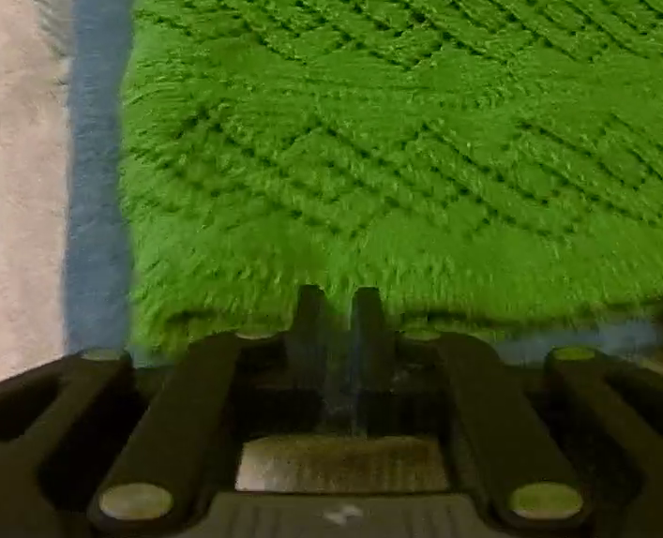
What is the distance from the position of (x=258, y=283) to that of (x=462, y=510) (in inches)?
4.87

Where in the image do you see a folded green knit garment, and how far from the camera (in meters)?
[430,98], 0.229 meters

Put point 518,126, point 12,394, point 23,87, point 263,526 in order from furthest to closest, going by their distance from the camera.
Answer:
1. point 23,87
2. point 518,126
3. point 12,394
4. point 263,526

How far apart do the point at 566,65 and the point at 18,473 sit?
233 millimetres

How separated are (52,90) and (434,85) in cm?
19.0

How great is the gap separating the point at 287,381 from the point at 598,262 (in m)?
0.152

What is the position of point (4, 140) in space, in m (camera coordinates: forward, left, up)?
(0.302, 0.155, 0.056)

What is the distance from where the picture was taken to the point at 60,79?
1.031ft

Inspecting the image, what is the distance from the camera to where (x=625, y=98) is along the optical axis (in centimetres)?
24.2

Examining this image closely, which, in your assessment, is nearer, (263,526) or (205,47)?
(263,526)

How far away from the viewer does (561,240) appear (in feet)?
0.730

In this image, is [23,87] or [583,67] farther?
[23,87]

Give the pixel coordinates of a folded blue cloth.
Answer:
(95, 136)

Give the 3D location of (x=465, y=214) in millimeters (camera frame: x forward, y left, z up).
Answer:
(217, -42, 17)

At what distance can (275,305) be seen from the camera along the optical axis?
0.184 m

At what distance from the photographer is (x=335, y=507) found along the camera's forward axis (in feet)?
0.221

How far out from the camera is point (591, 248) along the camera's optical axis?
223mm

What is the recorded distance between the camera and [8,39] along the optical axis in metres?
0.315

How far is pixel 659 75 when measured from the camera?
0.807ft
